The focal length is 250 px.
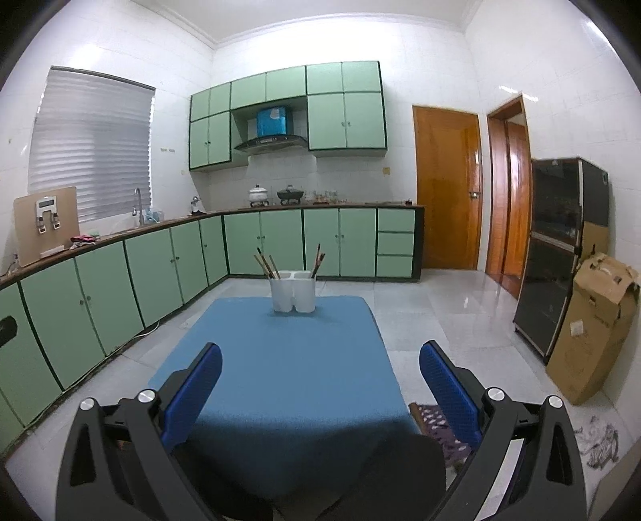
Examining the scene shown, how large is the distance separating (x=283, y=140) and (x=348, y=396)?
2487 mm

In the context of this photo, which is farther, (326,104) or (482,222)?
(482,222)

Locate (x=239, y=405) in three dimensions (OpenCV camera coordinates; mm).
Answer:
(-162, 266, 422)

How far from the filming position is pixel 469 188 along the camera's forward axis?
2483mm

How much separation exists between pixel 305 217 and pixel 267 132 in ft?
3.683

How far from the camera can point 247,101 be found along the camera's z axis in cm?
219.3

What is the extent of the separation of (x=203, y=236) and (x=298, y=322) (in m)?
1.933

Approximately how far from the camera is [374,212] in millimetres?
2281

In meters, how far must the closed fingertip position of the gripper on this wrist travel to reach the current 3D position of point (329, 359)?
0.480

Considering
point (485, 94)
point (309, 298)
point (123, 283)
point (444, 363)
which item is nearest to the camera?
point (444, 363)

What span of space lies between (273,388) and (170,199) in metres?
2.680

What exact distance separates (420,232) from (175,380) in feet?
8.038

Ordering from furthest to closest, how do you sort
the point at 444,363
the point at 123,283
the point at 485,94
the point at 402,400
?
the point at 485,94 > the point at 123,283 > the point at 402,400 > the point at 444,363

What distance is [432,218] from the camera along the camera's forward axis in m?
2.694

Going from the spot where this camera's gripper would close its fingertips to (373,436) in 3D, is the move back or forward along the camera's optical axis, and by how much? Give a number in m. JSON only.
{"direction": "forward", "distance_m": 0.246}

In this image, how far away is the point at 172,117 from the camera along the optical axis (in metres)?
2.067

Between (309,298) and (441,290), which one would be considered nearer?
(309,298)

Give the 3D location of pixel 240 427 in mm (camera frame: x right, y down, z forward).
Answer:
(-152, 292, 381)

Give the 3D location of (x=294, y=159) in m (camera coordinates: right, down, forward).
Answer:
(-0.317, -1.379, 2.762)

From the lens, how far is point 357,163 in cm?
266.1

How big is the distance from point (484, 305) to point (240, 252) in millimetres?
2556

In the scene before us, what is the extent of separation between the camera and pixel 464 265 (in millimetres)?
2783

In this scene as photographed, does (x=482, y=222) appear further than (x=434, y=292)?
Yes

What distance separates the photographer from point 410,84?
2.203 metres

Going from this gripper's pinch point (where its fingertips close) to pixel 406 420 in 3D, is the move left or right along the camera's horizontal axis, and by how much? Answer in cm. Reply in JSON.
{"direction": "right", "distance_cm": 16.3}

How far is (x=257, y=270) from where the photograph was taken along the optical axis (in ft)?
8.864

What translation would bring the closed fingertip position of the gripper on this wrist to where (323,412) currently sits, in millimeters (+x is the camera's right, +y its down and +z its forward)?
(3, 227, 285)
